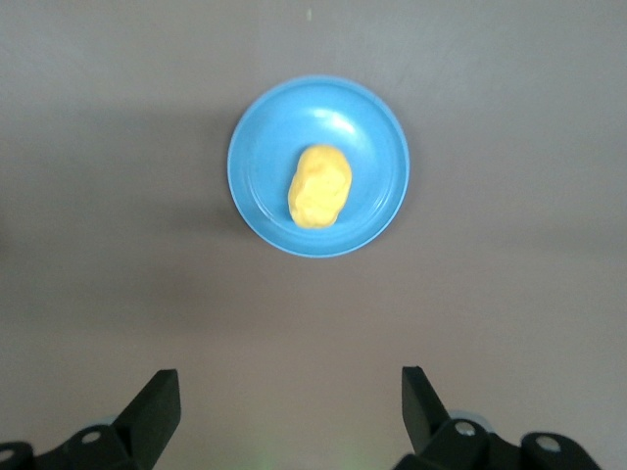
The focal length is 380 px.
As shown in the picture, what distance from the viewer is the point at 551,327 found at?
1.640 ft

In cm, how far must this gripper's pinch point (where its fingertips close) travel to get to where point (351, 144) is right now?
30.6

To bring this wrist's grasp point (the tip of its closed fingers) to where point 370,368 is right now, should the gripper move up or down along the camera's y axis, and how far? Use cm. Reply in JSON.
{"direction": "down", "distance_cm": 12.5}

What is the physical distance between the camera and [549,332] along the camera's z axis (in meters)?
0.50

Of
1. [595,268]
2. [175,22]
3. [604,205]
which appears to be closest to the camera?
[175,22]

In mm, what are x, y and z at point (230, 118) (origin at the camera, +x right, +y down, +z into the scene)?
(-93, -128, 413)

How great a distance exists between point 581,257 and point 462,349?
18.8 centimetres

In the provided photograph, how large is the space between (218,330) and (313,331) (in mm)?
127

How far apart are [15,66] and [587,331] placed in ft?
2.47

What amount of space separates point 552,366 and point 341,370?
0.962 feet

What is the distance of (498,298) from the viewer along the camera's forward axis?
48.6 cm

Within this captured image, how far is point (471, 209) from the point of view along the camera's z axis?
444 millimetres

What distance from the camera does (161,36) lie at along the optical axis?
0.38 metres

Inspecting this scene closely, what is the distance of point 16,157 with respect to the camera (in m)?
0.43

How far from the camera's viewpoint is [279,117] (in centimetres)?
40.7

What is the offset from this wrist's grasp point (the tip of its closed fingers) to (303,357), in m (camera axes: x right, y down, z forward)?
(-0.007, 0.109, 0.361)

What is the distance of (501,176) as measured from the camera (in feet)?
1.41

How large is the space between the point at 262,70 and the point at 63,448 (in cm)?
37.4

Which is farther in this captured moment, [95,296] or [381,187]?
[95,296]

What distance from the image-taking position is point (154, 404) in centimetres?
12.5

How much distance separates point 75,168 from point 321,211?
29.1cm

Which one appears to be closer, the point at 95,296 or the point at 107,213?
the point at 107,213

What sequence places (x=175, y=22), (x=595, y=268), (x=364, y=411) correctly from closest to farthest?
(x=175, y=22) → (x=595, y=268) → (x=364, y=411)

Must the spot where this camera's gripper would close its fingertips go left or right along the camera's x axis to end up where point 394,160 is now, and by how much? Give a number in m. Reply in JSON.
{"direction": "right", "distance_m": 0.097}

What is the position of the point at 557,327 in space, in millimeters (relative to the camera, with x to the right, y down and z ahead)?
(322, 121, 500)

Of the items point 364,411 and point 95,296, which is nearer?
point 95,296

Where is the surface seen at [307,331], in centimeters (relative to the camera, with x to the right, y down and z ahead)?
(-1.2, 12.8, 51.0)
